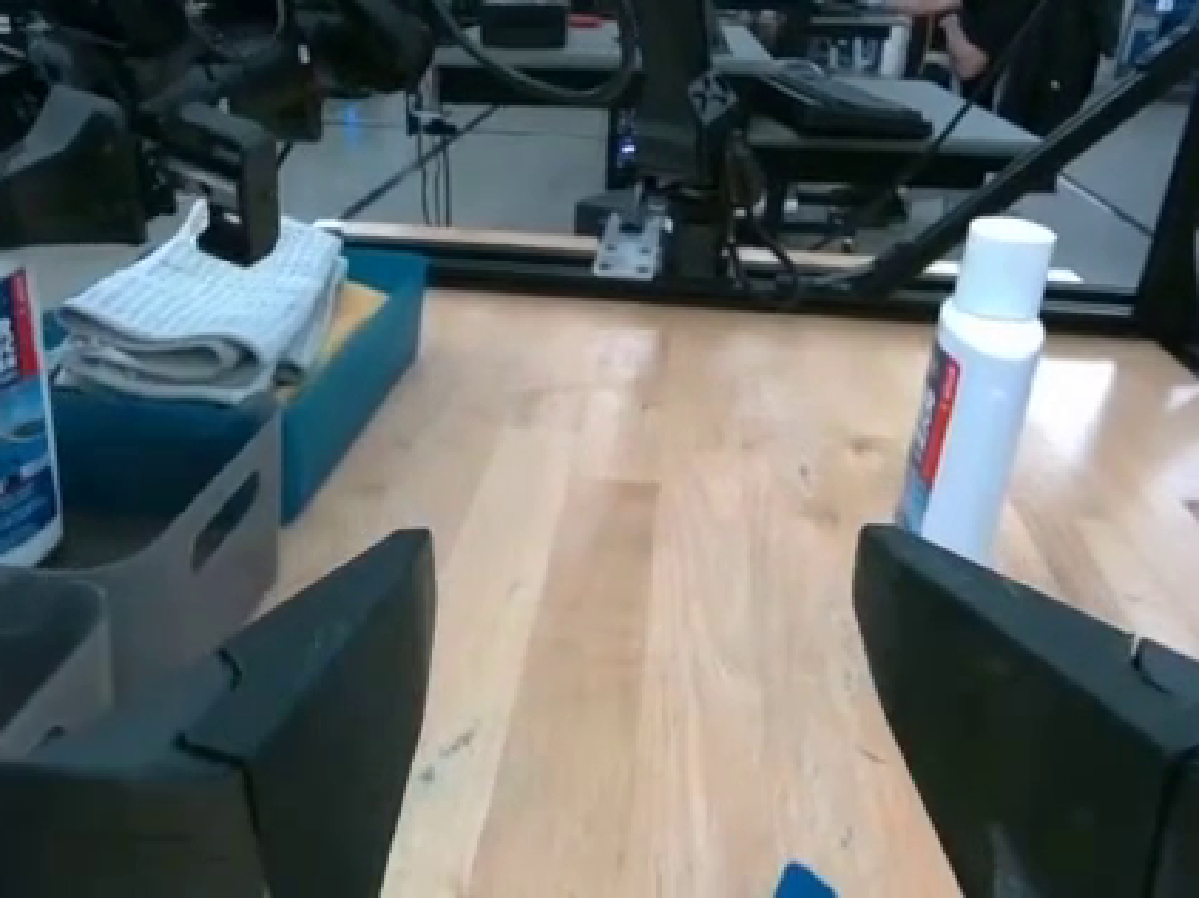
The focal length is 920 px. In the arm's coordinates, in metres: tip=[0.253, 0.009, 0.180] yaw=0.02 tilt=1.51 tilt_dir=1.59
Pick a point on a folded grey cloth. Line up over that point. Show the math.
Folded grey cloth: pixel (211, 302)
Where the gripper would land: below the picture
Gap right in the picture ≈ -0.192 m
Gap up in the picture ≈ 0.378 m
Picture right, in the arm's axes = (cos(yaw), sin(yaw)) = (cos(0.02), sin(0.02)) = (1.000, 0.020)
Picture up, in the arm's axes = (-sin(yaw), cos(yaw)) = (-0.020, 1.000)
Move = gap right × picture right + gap up × picture up = -0.192 × (1.000, 0.020) + 0.378 × (-0.020, 1.000) = (-0.200, 0.374) m
Target = tip + move = (0.253, 0.009) + (-0.200, 0.374) = (0.053, 0.383) m
Distance to move = √((-0.200)² + 0.374²) = 0.424 m
Lined up before the move (within 0.02 m)? 0.424 ≥ 0.02, so no
